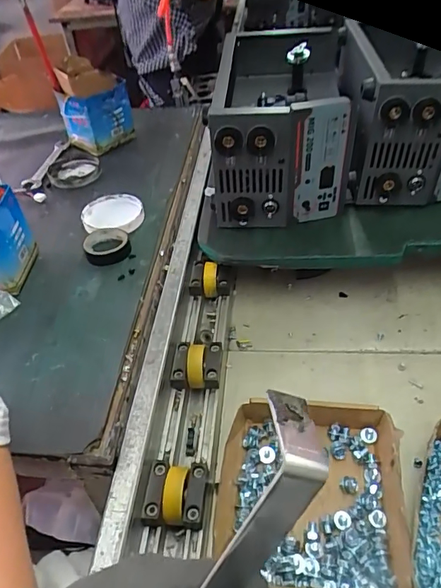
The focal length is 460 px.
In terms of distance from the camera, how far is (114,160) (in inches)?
30.54

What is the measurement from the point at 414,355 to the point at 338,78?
1.674 feet

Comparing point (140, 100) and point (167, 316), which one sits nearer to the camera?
point (167, 316)

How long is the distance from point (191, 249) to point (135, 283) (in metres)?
0.10

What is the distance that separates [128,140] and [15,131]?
266 mm

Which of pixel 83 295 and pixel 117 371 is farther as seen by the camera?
pixel 83 295

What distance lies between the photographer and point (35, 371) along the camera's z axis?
0.48m

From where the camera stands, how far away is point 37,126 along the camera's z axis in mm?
913

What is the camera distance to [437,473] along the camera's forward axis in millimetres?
441

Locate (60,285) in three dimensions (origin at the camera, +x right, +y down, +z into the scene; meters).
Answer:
(-0.198, -0.011, 0.574)

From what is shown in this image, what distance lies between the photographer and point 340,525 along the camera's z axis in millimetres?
416

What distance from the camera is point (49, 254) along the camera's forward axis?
2.046 feet

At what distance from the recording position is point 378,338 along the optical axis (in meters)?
0.57

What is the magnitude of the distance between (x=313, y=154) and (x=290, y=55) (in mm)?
214

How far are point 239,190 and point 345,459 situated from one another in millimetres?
352

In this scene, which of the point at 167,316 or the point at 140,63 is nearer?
the point at 167,316

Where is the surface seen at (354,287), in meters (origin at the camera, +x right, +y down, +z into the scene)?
(0.186, -0.009, 0.645)

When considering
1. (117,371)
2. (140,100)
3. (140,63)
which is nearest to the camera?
(117,371)

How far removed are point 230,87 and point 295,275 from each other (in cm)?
39.4

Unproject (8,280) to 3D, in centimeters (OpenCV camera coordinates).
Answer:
(-24.9, -1.6, 54.6)

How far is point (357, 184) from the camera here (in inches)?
24.75

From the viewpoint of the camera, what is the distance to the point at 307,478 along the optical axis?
0.14m

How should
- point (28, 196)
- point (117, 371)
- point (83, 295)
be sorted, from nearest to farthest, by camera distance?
point (117, 371) → point (83, 295) → point (28, 196)
